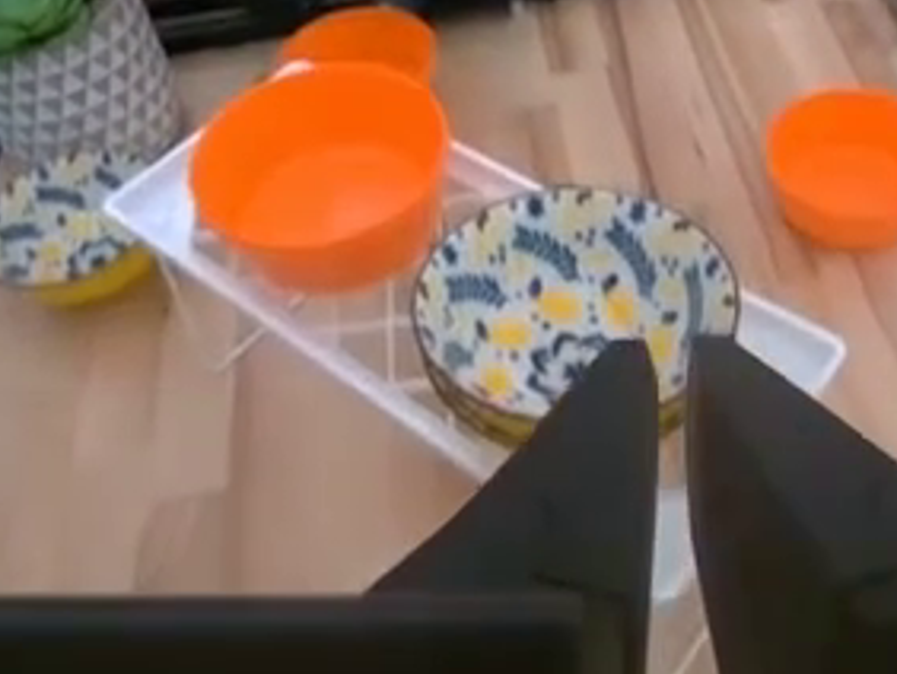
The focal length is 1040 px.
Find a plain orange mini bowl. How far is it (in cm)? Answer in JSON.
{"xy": [316, 166], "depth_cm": 52.0}
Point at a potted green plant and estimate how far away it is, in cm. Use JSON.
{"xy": [49, 36], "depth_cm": 66.5}
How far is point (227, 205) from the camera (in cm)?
48.5
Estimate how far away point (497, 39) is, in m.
0.839
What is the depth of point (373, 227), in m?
0.447
